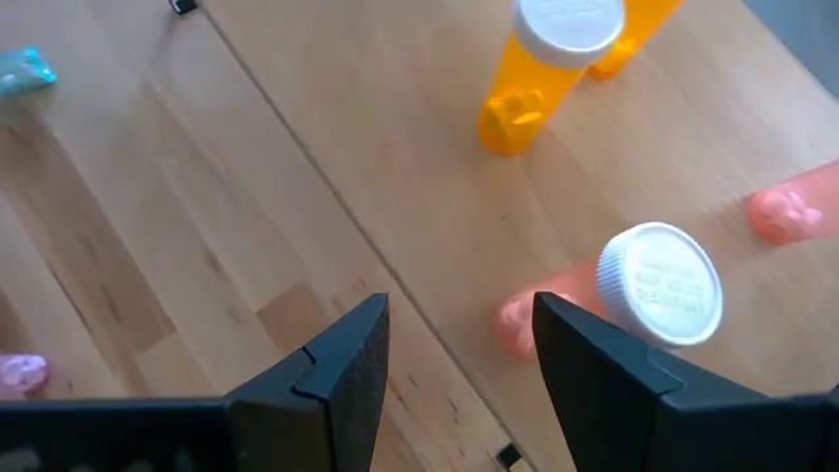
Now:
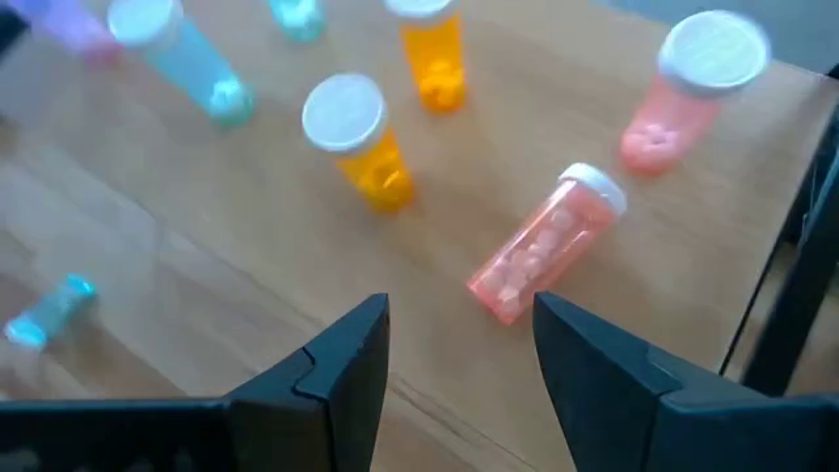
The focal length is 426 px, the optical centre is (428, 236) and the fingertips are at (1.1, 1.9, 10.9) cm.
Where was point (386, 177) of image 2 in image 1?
[519, 113]
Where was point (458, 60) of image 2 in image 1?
[642, 41]
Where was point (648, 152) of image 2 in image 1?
[784, 217]
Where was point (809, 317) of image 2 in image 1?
out of view
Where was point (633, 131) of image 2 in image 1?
[779, 191]
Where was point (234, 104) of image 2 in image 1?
out of view
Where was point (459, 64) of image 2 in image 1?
[639, 45]
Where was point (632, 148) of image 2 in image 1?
[770, 206]
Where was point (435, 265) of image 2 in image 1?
[522, 235]
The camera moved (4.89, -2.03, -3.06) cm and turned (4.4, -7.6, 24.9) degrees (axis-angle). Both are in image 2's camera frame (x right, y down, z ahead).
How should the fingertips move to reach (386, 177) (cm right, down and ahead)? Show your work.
Same point in image 1: (519, 113)
Lens distortion: small
Corrected for the turn = (519, 113) rotated by (-4.4, 7.6, -24.9) degrees = (521, 105)
Parallax in x = 521 - 386 = 135 px
Pixels from centre = 521 - 428 = 93 px
Depth = (focal length * move right - pixels from centre * move ahead) / parallax = (426 * 4.89 - 93 * (-3.06)) / 135 = (2083.14 - (-284.58)) / 135 = 2367.72 / 135 = 17.5 cm
Right of the camera = (x - centre x) * depth / focal length = (386 - 428) * 17.5 / 426 = -1.7 cm
Down from the camera = (y - centre y) * depth / focal length = (177 - 236) * 17.5 / 426 = -2.4 cm
From the fingertips = (right, down, depth) - fingertips = (-1.7, -2.4, 17.5) - (1.1, 1.9, 10.9) = (-2.8, -4.3, 6.6) cm
Would closing now pinch that exact spot? no
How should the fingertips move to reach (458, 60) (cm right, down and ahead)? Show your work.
Same point in image 1: (642, 41)
Lens distortion: small
Corrected for the turn = (642, 41) rotated by (-4.4, 7.6, -24.9) degrees = (605, -17)
Parallax in x = 605 - 458 = 147 px
Pixels from centre = 605 - 428 = 177 px
Depth = (focal length * move right - pixels from centre * move ahead) / parallax = (426 * 4.89 - 177 * (-3.06)) / 147 = (2083.14 - (-541.62)) / 147 = 2624.76 / 147 = 17.9 cm
Right of the camera = (x - centre x) * depth / focal length = (458 - 428) * 17.9 / 426 = 1.3 cm
Down from the camera = (y - centre y) * depth / focal length = (60 - 236) * 17.9 / 426 = -7.4 cm
From the fingertips = (right, down, depth) - fingertips = (1.3, -7.4, 17.9) - (1.1, 1.9, 10.9) = (0.2, -9.3, 7.0) cm
Would closing now pinch that exact spot? no
